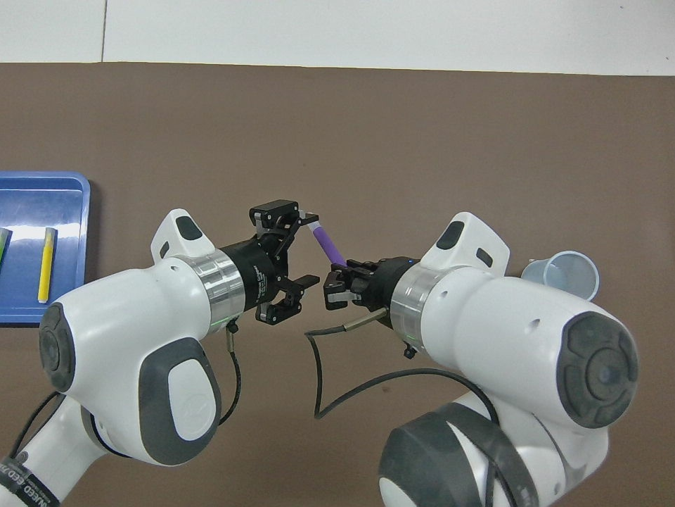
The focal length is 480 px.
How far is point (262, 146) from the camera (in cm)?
91.9
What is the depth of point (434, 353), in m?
0.399
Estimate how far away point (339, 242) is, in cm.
88.8
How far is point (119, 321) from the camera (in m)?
0.393
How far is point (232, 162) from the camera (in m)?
0.909
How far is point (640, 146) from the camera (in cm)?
92.4
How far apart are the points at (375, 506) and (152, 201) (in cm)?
66.9
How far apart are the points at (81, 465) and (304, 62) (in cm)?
77.1
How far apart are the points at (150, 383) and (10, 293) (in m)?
0.603
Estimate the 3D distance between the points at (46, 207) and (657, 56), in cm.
120.4
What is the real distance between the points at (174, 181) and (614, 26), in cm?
91.9
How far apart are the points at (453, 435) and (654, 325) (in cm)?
74.1
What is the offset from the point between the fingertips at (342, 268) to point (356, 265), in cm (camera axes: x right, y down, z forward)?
1.6, -0.5, -2.6
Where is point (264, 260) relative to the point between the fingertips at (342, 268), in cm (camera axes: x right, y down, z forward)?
-9.3, -1.2, -9.1
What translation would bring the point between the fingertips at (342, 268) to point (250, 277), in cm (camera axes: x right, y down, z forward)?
-10.6, 0.5, -11.3
